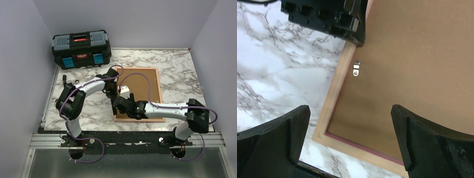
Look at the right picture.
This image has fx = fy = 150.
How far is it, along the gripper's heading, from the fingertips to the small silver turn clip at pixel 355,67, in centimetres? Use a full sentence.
The gripper's remaining advance to be level with the small silver turn clip at pixel 355,67 is 8.2 centimetres.
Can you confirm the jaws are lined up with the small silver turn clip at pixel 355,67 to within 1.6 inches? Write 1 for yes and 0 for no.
1
